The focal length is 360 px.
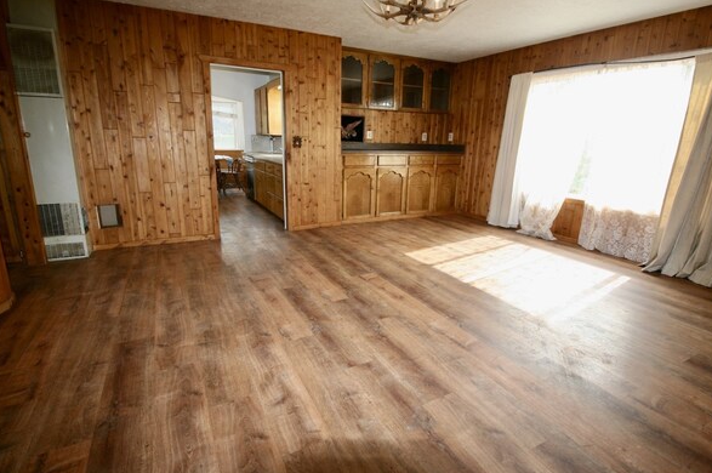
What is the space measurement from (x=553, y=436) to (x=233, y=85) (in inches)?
365

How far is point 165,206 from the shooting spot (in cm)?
446

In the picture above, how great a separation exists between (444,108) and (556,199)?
9.23 feet

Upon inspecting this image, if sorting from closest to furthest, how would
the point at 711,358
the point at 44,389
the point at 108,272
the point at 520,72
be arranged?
the point at 44,389 < the point at 711,358 < the point at 108,272 < the point at 520,72

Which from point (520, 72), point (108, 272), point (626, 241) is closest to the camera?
point (108, 272)

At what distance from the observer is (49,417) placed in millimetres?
1703

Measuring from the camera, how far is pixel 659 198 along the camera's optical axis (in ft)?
12.8

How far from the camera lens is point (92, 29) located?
3.81 m

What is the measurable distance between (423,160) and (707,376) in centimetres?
461

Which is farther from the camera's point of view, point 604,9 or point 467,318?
point 604,9

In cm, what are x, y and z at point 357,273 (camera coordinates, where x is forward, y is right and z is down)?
(360, 1, 37)

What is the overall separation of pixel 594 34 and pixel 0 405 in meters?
6.23

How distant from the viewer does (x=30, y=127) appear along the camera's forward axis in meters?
3.59

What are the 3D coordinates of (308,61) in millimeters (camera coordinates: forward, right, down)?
(4880, -641, -2384)

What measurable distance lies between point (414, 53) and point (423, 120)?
1.16 m

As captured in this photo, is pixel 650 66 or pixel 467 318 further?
pixel 650 66

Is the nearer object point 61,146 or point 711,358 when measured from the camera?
point 711,358

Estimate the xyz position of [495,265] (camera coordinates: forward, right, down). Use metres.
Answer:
(3.90, 1.53, 0.31)

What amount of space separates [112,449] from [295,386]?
0.82m

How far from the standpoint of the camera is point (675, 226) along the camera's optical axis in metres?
3.66

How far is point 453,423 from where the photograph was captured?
1691mm

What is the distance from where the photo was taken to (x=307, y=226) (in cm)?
536

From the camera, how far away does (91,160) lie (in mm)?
4031
